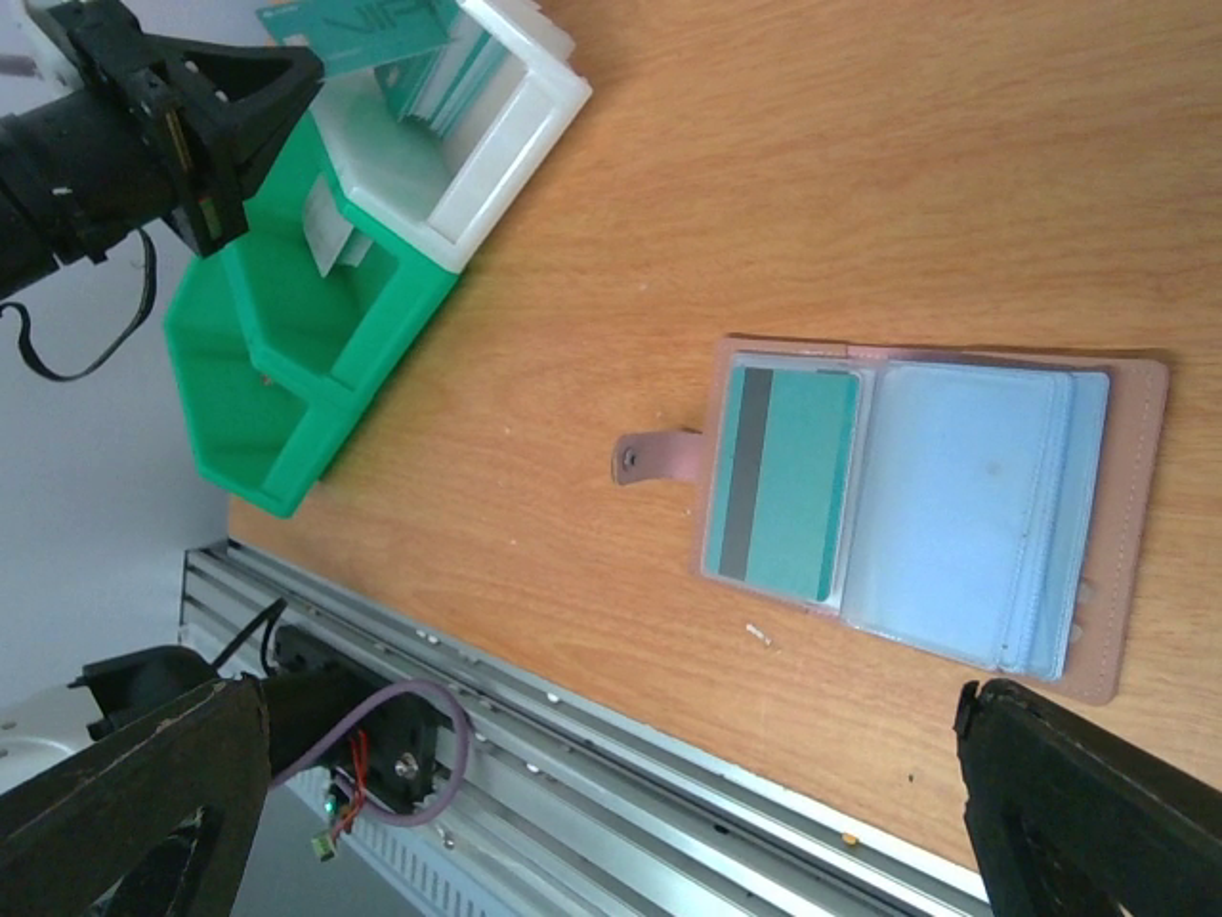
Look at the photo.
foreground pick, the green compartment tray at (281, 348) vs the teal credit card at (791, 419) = teal credit card
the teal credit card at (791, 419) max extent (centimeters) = 8.7
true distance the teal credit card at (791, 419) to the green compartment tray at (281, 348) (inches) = 12.2
